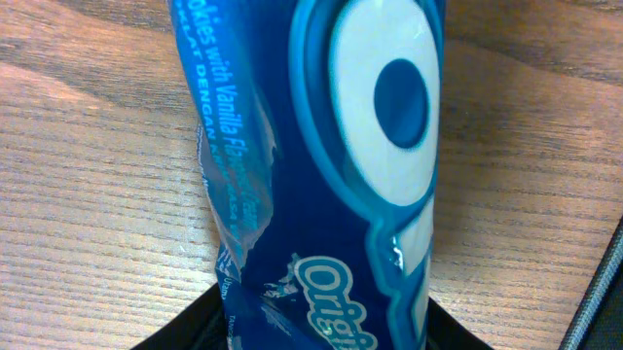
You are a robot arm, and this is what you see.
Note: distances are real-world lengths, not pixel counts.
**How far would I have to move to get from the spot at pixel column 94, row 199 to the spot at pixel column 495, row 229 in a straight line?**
about 0.115 m

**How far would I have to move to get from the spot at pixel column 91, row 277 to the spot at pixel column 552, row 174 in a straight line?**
about 0.138 m

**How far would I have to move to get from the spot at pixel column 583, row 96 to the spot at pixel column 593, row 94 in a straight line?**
about 0.002 m

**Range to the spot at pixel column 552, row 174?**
about 0.085 m

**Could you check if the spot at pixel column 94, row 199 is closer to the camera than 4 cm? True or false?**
false

